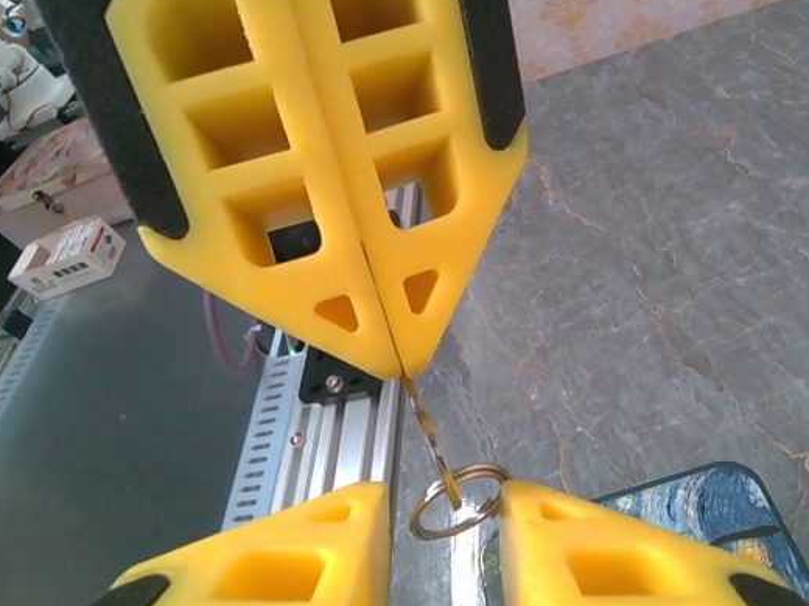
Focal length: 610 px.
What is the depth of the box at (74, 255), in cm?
70.4
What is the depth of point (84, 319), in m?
0.693
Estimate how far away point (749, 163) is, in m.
0.461
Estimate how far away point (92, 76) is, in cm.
6.6
